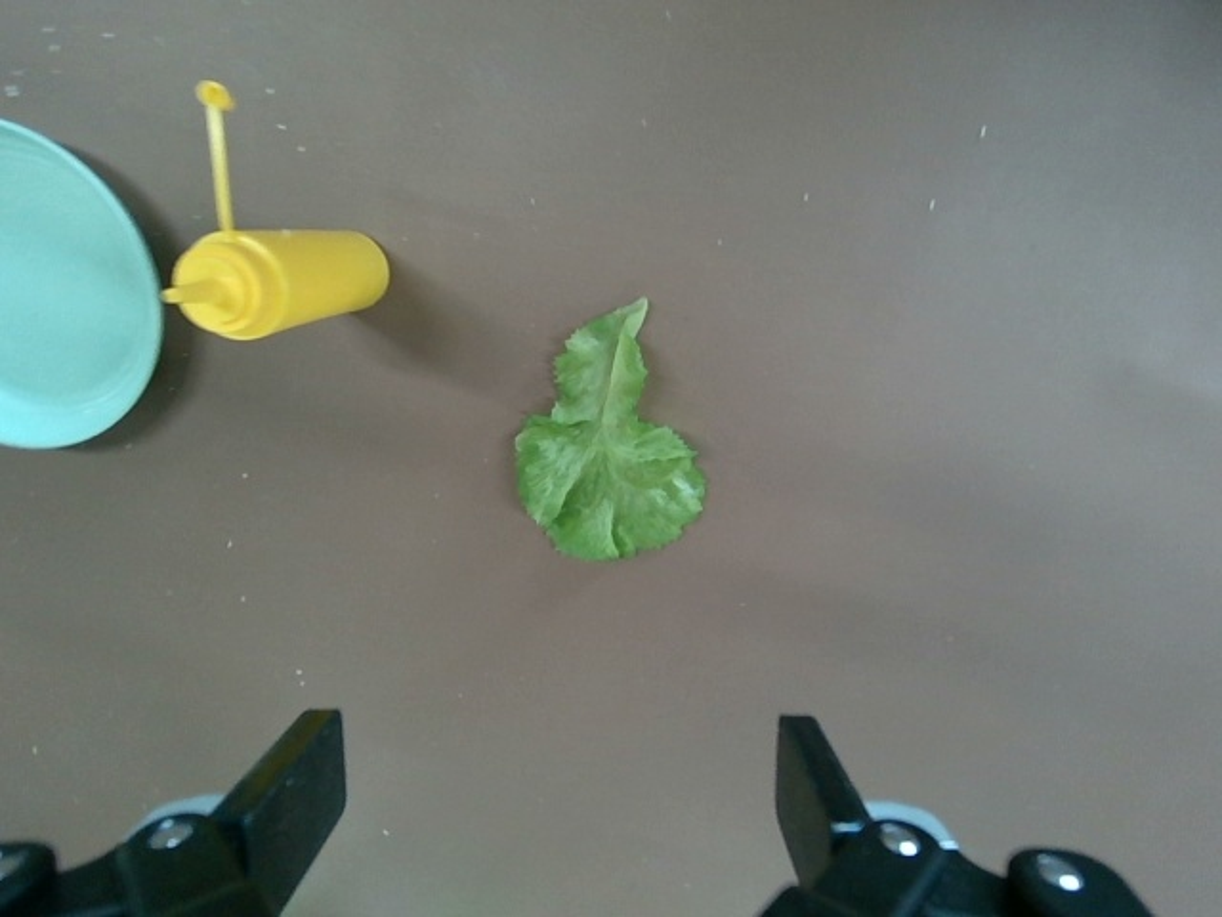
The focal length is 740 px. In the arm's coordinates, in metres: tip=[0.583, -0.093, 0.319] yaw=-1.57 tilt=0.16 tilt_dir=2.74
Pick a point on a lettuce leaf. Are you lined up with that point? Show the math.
Lettuce leaf: pixel (606, 446)
Where the gripper would land: (624, 427)
Offset right in the picture ≈ -0.012 m
Offset up in the picture ≈ -0.012 m
Picture right, in the arm's axes = (cos(yaw), sin(yaw)) = (cos(-1.57), sin(-1.57)) = (0.001, -1.000)
Picture up, in the arm's axes = (-sin(yaw), cos(yaw)) = (1.000, 0.001)
Move = offset right × picture right + offset up × picture up = -0.012 × (0.001, -1.000) + (-0.012) × (1.000, 0.001) = (-0.012, 0.012) m
New position = tip + move = (0.583, -0.093) + (-0.012, 0.012) = (0.571, -0.081) m
Distance to move = √((-0.012)² + 0.012²) = 0.017 m
Lined up (within 0.02 m)? 0.017 < 0.02, so yes
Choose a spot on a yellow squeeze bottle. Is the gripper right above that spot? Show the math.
Yellow squeeze bottle: pixel (285, 279)
Where the gripper would land: (624, 427)
Offset right in the picture ≈ -0.147 m
Offset up in the picture ≈ 0.094 m
Picture right, in the arm's axes = (cos(yaw), sin(yaw)) = (cos(-1.57), sin(-1.57)) = (0.001, -1.000)
Picture up, in the arm's axes = (-sin(yaw), cos(yaw)) = (1.000, 0.001)
Move = offset right × picture right + offset up × picture up = -0.147 × (0.001, -1.000) + 0.094 × (1.000, 0.001) = (0.094, 0.147) m
New position = tip + move = (0.583, -0.093) + (0.094, 0.147) = (0.677, 0.054) m
Distance to move = √(0.094² + 0.147²) = 0.174 m
Lined up (within 0.02 m)? 0.174 ≥ 0.02, so no
